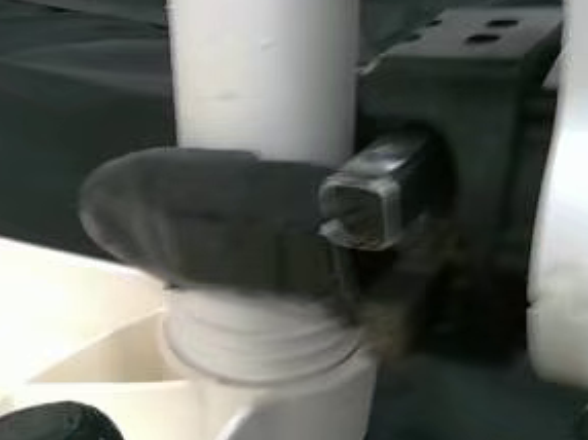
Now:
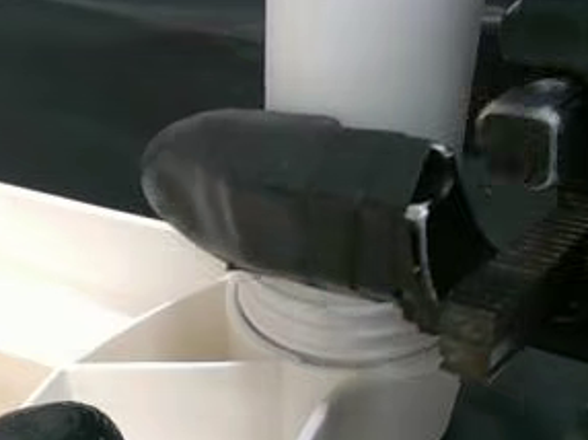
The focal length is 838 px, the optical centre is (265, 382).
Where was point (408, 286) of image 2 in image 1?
moved
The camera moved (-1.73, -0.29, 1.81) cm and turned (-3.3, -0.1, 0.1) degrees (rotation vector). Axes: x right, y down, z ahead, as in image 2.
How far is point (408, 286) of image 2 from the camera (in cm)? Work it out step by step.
In image 1: it moved, so can't triangulate
Estimated depth ≈ 12.4 cm
